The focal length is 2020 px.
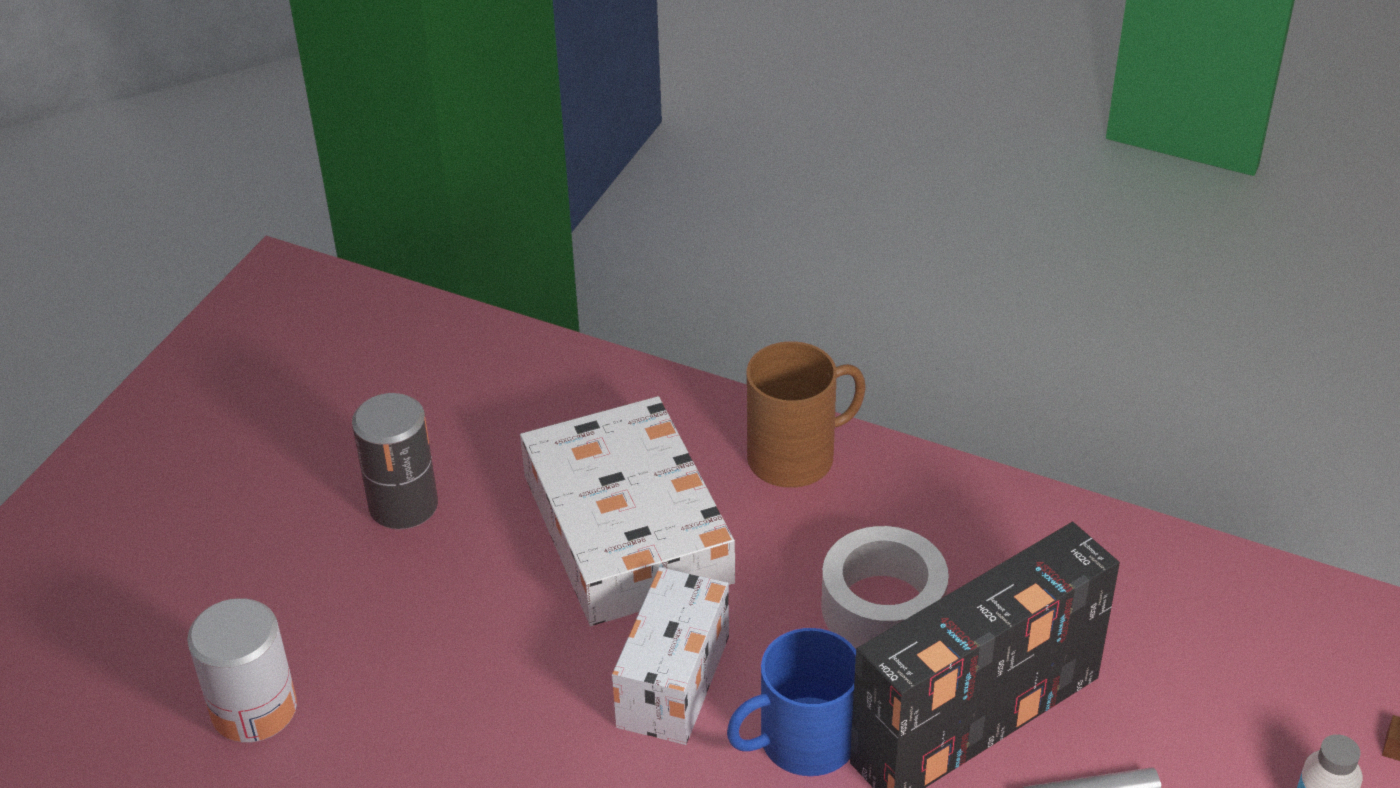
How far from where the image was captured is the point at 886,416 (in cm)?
321.8

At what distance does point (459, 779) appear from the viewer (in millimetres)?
1693

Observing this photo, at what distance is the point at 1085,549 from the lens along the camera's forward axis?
5.447 ft

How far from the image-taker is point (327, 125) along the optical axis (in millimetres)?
2724

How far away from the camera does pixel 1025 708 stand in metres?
1.703

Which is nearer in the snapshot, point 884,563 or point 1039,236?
point 884,563

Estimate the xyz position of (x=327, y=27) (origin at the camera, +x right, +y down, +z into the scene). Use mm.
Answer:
(-480, -473, 2602)

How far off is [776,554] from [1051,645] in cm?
30.5

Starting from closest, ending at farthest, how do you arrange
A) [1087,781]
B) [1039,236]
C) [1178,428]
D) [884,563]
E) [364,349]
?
[1087,781] → [884,563] → [364,349] → [1178,428] → [1039,236]

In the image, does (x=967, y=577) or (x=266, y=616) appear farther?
(x=967, y=577)

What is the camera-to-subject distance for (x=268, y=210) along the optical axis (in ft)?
11.913

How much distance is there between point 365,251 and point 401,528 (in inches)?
40.94

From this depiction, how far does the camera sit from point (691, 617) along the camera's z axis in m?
1.718

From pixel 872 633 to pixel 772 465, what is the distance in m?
0.224

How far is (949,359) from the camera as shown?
10.865 ft

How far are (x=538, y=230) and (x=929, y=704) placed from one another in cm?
155.2

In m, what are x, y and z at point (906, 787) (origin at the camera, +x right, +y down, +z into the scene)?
(0.169, 0.323, 1.655)

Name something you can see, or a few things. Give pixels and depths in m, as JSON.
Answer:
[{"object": "can", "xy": [242, 670], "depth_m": 1.656}]
